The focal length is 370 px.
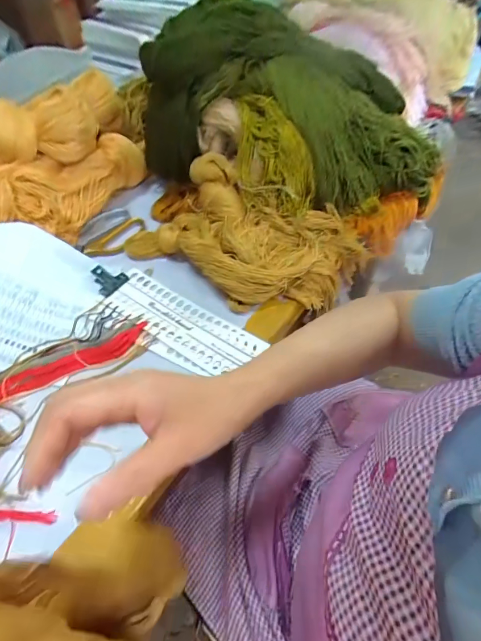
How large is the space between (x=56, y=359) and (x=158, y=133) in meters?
0.373

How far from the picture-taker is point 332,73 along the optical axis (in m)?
0.570

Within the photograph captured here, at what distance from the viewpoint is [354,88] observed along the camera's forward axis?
0.620m

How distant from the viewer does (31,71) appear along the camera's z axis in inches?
37.33

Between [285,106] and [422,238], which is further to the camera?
[422,238]

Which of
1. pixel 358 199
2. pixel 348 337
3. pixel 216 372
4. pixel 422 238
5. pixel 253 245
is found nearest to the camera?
pixel 348 337

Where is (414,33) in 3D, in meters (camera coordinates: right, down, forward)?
(0.354, -0.585, 0.750)

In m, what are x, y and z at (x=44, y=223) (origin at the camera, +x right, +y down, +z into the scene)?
(-0.308, -0.152, 0.583)

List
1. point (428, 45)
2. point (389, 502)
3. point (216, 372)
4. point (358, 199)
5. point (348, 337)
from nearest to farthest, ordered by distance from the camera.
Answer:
point (389, 502) < point (348, 337) < point (216, 372) < point (358, 199) < point (428, 45)

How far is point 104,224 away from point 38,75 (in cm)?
63.0

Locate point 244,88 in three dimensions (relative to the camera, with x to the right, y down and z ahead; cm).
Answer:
(0.6, -34.2, 54.6)

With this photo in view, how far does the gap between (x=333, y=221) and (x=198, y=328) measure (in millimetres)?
256

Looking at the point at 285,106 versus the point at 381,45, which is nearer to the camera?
the point at 285,106

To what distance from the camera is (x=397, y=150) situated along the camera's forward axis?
54.8 centimetres

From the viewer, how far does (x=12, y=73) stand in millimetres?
958

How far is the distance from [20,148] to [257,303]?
41.6 centimetres

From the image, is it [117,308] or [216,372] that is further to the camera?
[117,308]

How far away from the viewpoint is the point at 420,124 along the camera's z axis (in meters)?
0.750

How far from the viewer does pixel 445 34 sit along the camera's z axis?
29.75 inches

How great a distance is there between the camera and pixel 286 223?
57.4cm

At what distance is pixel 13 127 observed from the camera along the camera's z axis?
1.745 feet

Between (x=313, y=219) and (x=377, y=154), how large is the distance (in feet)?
0.456

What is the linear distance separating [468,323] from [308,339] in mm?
126
